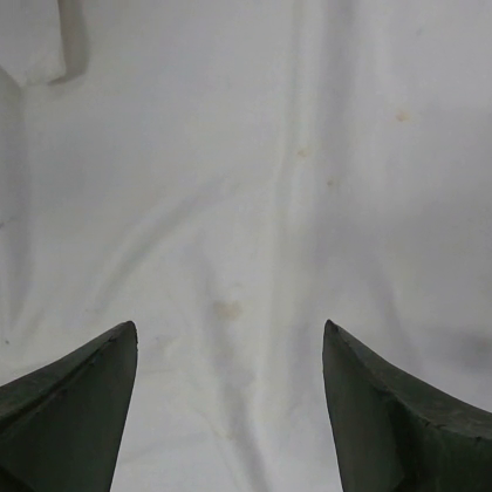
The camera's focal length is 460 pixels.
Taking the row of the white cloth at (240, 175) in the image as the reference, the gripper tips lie below it.
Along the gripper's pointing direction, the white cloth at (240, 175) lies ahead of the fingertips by 116 mm.
